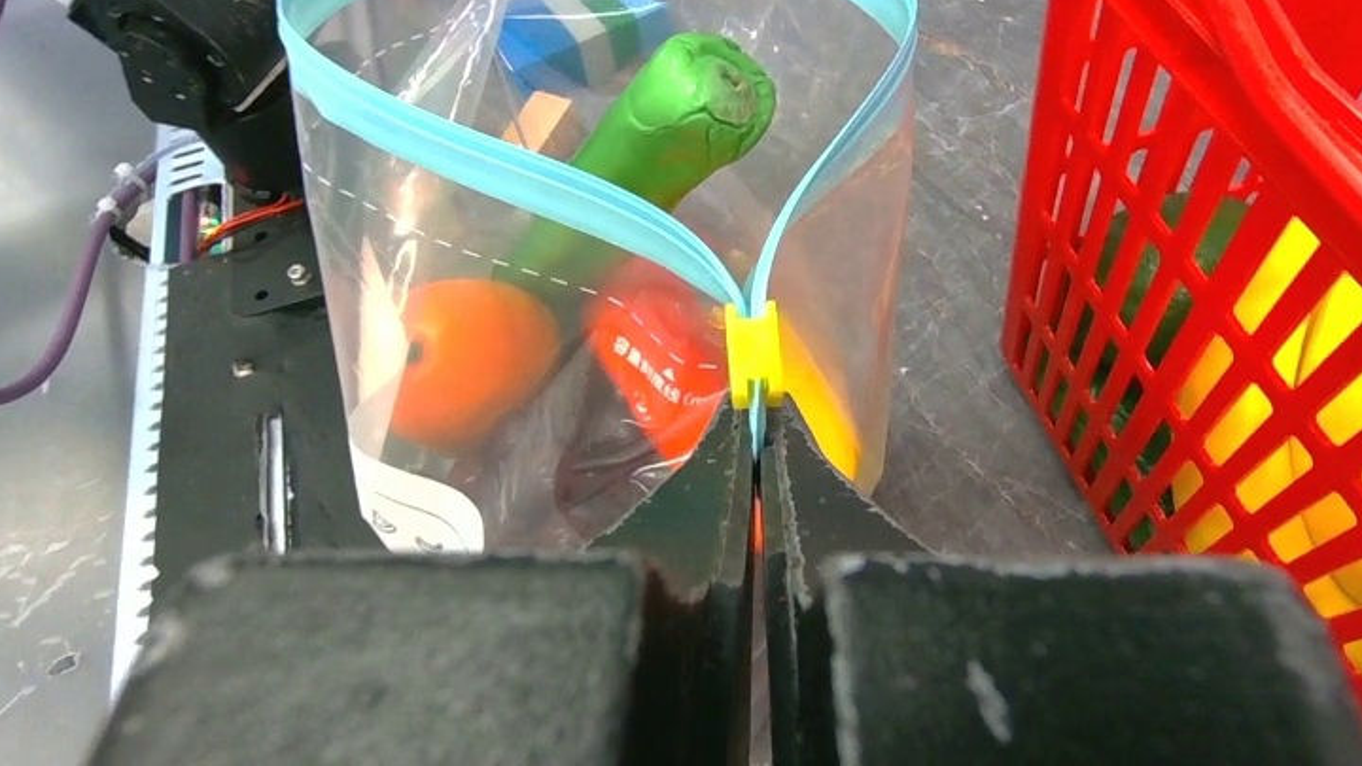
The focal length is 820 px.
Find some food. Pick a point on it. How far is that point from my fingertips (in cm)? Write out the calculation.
Where the fingertips would meet: at (759, 407), depth ≈ 15.0 cm
Food: at (479, 330), depth ≈ 17.6 cm
Forward = object depth − fingertip depth = 17.6 − 15.0 = 2.6 cm
Right of the fingertips ≈ -6.1 cm
Down from the fingertips ≈ -1.4 cm
Total distance = √(forward² + right² + down²) = √(2.6² + (-6.1)² + (-1.4)²) = 6.8 cm
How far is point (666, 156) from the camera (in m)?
0.185
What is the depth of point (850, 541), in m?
0.081
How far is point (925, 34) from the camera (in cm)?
50.9
